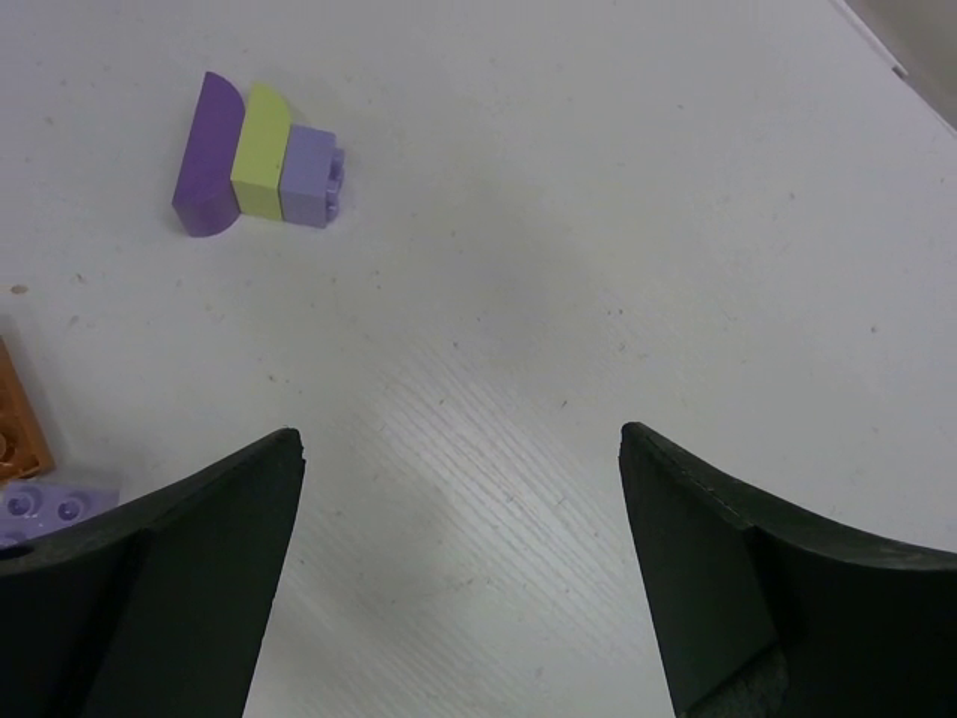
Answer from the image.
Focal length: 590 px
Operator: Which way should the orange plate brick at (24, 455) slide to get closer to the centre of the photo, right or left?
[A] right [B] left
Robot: [A]
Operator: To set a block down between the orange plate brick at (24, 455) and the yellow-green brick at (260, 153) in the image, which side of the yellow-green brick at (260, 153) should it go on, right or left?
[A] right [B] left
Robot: [B]
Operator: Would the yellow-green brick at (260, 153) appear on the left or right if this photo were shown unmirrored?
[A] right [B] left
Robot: [B]
